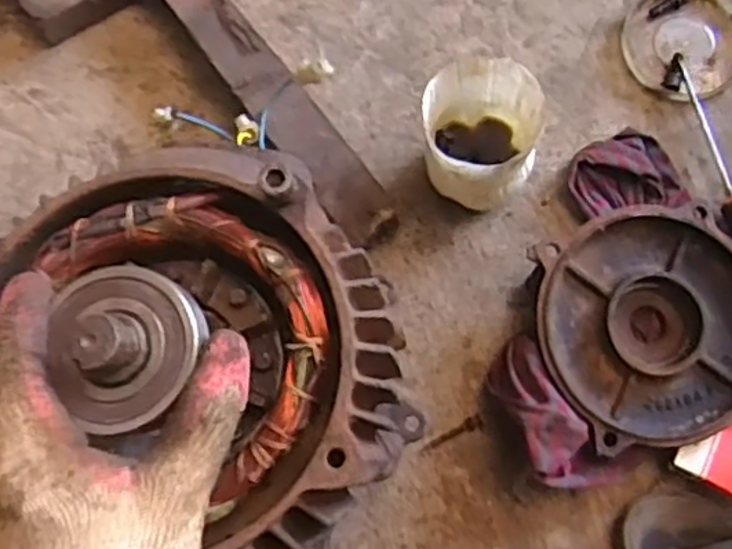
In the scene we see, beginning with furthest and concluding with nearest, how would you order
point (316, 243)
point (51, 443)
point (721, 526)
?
point (721, 526), point (316, 243), point (51, 443)

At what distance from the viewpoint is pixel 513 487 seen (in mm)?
636

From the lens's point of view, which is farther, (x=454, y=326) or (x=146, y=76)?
(x=146, y=76)

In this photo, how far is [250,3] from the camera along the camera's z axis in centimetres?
75.9

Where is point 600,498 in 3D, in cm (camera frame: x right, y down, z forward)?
(18.9, 18.0, 62.8)

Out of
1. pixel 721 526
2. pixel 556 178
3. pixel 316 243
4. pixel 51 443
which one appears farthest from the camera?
pixel 556 178

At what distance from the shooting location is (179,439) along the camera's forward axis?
1.060 ft

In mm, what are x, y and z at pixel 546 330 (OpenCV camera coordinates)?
(142, 44, 611)

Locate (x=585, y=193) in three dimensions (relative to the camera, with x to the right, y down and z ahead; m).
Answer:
(0.193, -0.071, 0.674)

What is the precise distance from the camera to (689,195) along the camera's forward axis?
68.1 cm

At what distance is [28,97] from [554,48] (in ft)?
1.635

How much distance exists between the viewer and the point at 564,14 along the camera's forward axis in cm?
72.6

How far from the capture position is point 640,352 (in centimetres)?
61.8

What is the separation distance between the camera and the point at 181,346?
0.338 m

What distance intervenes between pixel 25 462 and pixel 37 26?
56.6cm

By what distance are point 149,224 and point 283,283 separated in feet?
0.240

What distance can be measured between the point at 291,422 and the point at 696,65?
53.4 cm

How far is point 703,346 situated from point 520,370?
151 millimetres

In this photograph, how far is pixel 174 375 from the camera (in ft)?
1.097

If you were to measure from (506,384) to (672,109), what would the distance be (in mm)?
300

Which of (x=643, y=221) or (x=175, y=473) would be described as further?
(x=643, y=221)

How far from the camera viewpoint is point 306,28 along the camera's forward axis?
2.459 feet

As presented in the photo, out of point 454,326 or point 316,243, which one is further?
point 454,326
